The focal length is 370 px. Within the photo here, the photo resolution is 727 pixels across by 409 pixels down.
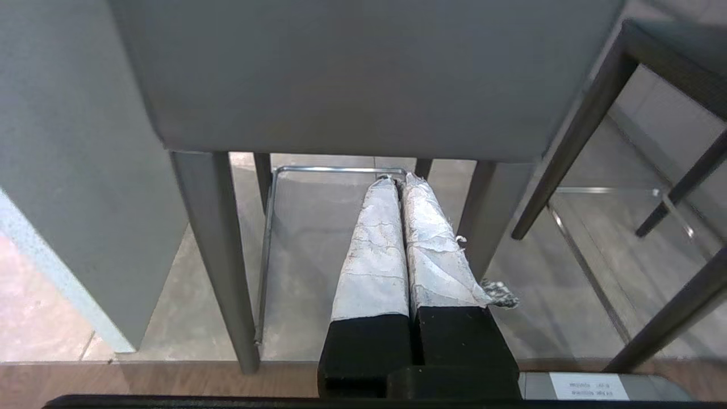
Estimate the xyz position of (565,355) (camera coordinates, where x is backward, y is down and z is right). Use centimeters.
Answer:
(-80.3, 32.0, 44.1)

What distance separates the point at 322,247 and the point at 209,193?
0.588 meters

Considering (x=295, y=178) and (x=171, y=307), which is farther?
(x=295, y=178)

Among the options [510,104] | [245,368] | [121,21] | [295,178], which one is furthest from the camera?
[295,178]

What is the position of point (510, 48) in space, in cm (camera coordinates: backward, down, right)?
(-28.4, -12.4, 11.3)

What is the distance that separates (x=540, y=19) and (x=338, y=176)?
3.017 feet

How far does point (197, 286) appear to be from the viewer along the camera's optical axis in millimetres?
850

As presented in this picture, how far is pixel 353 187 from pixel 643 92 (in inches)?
44.49

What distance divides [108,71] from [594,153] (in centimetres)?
150.9

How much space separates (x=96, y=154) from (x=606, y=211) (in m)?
1.325

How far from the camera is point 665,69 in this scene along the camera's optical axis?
0.571 meters

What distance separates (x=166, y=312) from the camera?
801 mm

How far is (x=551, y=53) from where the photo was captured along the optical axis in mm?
288

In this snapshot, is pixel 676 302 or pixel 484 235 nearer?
pixel 484 235

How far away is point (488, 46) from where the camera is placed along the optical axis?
282 mm

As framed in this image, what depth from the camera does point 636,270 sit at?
0.993 m

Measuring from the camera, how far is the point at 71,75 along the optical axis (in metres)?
0.527

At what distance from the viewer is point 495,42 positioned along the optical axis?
28.0 centimetres

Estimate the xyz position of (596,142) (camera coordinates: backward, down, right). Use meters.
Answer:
(-1.428, -0.258, 0.903)

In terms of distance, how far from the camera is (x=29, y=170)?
0.464 metres

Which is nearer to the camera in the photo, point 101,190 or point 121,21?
point 121,21

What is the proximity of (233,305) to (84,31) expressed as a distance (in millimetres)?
467

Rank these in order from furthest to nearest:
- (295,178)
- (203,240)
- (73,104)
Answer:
(295,178) → (73,104) → (203,240)
